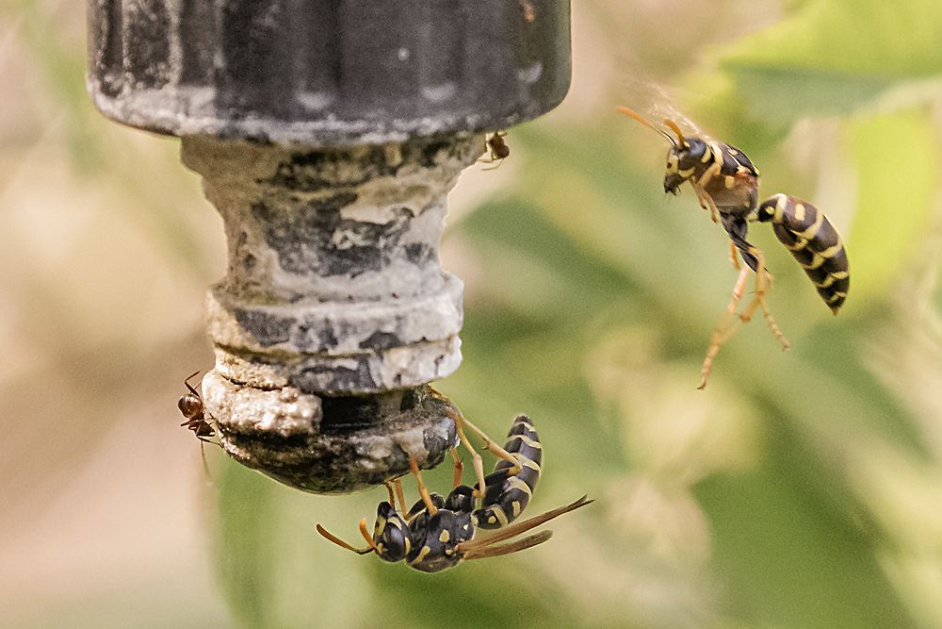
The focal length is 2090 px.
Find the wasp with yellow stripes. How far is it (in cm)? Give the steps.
Location: (742, 208)
Edge pixels: (624, 107), (836, 313)
Apparent size = sqrt((836 - 624)^2 + (313 - 107)^2) = 296 px
Actual size ≈ 2.0 cm
Distance = focal length * actual size / apparent size = 2090 * 2.0 / 296 = 14.1 cm
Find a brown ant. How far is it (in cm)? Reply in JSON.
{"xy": [196, 418], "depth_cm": 14.7}
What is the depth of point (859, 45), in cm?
17.5
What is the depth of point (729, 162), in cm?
13.9
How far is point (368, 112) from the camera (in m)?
0.095
